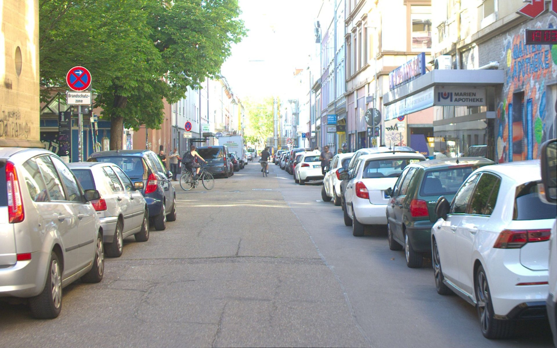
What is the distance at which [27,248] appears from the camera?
27.9 feet

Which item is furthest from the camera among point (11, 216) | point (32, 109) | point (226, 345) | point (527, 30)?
point (32, 109)

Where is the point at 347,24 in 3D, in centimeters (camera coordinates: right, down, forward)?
(502, -1036, 7096)

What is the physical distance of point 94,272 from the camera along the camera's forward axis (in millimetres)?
11213

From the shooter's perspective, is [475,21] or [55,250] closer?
[55,250]

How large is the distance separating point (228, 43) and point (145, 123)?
6.70 meters

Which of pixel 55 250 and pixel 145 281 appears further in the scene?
pixel 145 281

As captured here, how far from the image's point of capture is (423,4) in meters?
45.4

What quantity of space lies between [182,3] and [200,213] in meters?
25.0

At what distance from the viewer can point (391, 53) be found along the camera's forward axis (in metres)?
45.5

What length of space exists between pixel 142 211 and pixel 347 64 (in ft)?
188

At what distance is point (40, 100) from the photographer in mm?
27334

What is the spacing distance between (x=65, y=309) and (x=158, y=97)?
37517 mm

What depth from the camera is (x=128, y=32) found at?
1230 inches

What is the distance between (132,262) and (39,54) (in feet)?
48.4

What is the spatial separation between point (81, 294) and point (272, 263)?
320 cm

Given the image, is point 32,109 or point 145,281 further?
point 32,109

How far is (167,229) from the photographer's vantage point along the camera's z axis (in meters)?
19.3

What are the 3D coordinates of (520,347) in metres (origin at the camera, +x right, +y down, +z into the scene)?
(1.97, 1.42, 8.05)

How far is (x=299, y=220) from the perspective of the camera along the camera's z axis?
70.2 feet

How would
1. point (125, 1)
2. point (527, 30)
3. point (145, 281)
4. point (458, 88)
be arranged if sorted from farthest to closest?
point (125, 1)
point (458, 88)
point (527, 30)
point (145, 281)

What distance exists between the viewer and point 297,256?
14.3m

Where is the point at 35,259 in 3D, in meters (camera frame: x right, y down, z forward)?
(-2.07, 0.76, 8.53)
